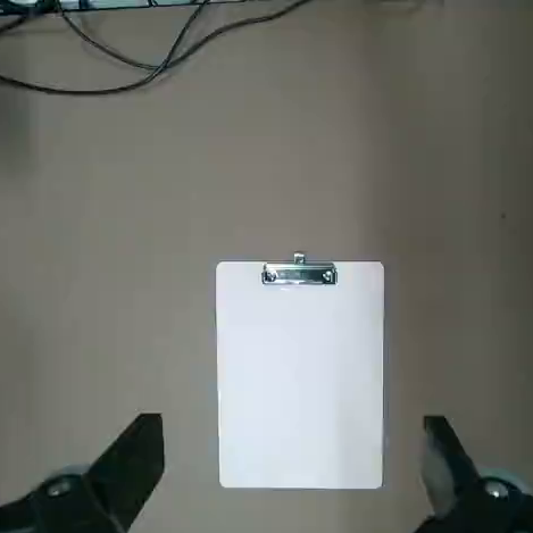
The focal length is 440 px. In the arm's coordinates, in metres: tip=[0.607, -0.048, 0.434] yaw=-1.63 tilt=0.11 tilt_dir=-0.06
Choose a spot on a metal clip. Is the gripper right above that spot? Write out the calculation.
Metal clip: at (298, 272)
Going straight down, the gripper lands at: (318, 310)
Offset right in the image: about -0.027 m
Offset up in the image: about 0.051 m
Image right, in the arm's axes = (cos(yaw), sin(yaw)) = (cos(-1.63), sin(-1.63)) = (-0.059, -0.998)
Image up, in the arm's axes = (-sin(yaw), cos(yaw)) = (0.998, -0.059)
Move = offset right * image right + offset up * image up = -0.027 * (-0.059, -0.998) + 0.051 * (0.998, -0.059) = (0.052, 0.024) m
Goal = tip + move = (0.607, -0.048) + (0.052, 0.024) = (0.659, -0.024) m
Length of the move = sqrt(0.052^2 + 0.024^2) = 0.057 m
Lined up (within 0.02 m)? 0.057 >= 0.02, so no
